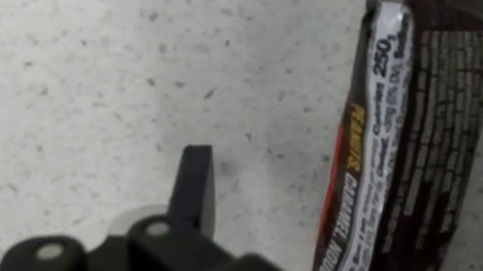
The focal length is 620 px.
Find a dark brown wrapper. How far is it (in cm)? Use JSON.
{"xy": [415, 139], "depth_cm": 14.2}
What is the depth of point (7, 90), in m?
0.166
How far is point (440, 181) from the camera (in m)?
0.147
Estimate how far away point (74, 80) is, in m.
0.166
